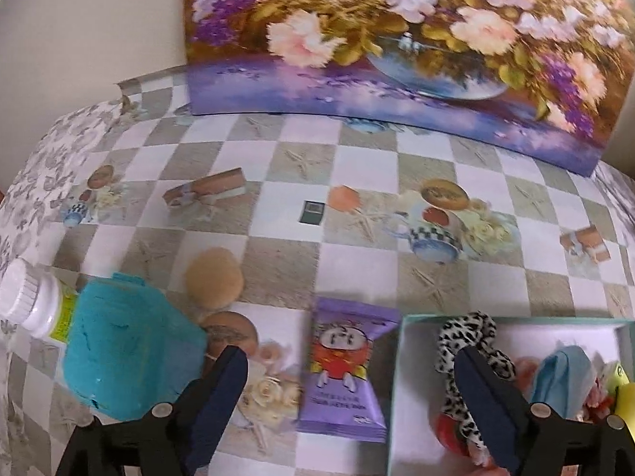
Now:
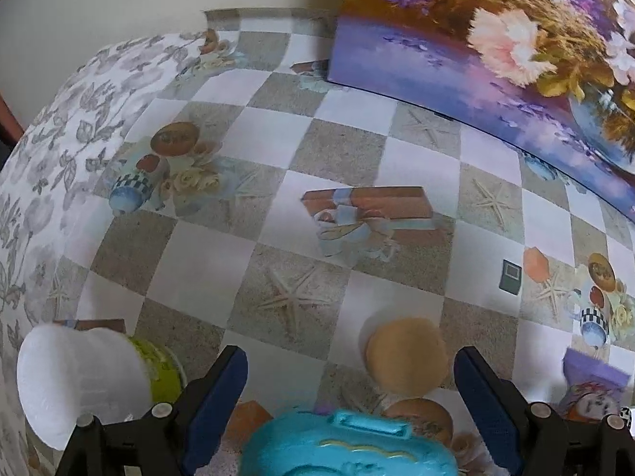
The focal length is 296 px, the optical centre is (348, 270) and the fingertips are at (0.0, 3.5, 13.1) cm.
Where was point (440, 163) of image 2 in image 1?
[260, 147]
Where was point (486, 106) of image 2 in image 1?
[301, 93]
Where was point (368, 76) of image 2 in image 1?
[213, 103]
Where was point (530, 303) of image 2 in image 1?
[334, 230]
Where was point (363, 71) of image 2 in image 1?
[210, 101]
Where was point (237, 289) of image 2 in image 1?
[124, 255]
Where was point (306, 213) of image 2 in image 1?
[165, 203]
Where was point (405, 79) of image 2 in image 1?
[236, 97]
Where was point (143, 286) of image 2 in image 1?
[78, 267]
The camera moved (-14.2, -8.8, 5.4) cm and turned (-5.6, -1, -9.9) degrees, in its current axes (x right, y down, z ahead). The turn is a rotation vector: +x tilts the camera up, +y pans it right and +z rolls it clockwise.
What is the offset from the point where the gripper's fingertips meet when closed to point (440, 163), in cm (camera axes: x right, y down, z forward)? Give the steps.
In image 1: (260, 147)
Lens distortion: too large to triangulate
Depth ≈ 23.1 cm
Right of the camera ≈ 7.8 cm
Down from the camera ≈ -9.0 cm
From the fingertips = (right, down, depth) - fingertips = (7.8, -9.0, 23.1) - (0.0, 3.5, 13.1) = (7.8, -12.5, 10.0) cm
Between the fingers? no
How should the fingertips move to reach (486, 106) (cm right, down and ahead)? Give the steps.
In image 1: (301, 93)
Lens distortion: too large to triangulate
Depth ≈ 22.9 cm
Right of the camera ≈ 13.1 cm
Down from the camera ≈ -15.6 cm
From the fingertips = (right, down, depth) - fingertips = (13.1, -15.6, 22.9) - (0.0, 3.5, 13.1) = (13.1, -19.1, 9.8) cm
Between the fingers? no
